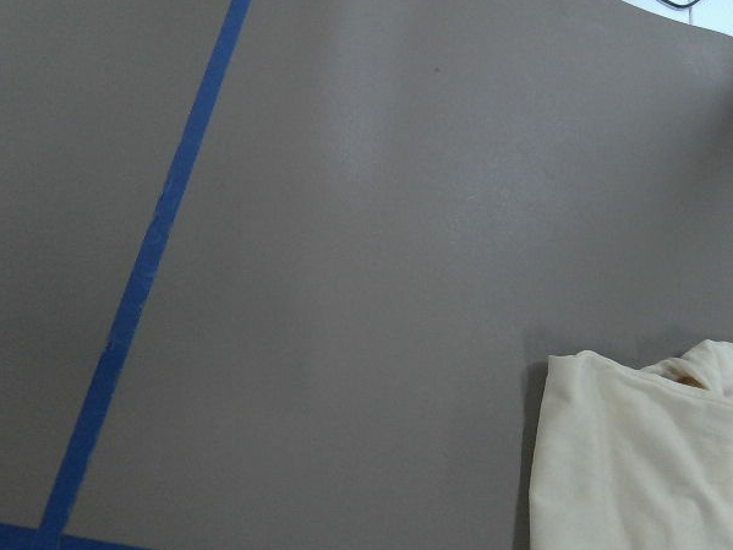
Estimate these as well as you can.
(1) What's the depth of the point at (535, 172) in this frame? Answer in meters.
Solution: about 0.336m
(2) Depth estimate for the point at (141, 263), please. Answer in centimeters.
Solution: about 25.9cm
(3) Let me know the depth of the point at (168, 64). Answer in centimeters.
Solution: about 29.6cm
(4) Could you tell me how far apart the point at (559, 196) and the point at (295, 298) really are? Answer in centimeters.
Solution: about 17.0cm
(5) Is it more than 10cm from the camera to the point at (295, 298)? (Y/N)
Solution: Y
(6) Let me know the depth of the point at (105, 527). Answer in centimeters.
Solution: about 22.2cm
